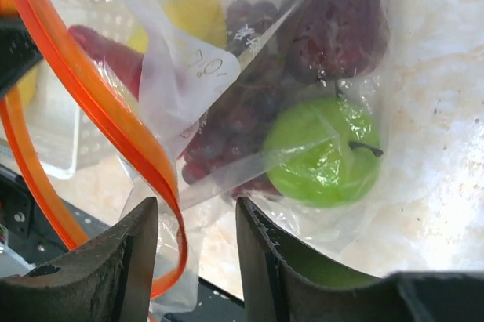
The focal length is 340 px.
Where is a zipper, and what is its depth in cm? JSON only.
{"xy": [92, 99], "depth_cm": 11.6}
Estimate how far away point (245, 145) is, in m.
0.28
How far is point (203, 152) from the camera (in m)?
0.28
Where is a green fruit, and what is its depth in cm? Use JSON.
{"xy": [320, 150], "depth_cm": 24.7}
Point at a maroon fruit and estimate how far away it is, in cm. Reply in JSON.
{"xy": [336, 24], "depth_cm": 25.6}
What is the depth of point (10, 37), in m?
0.17
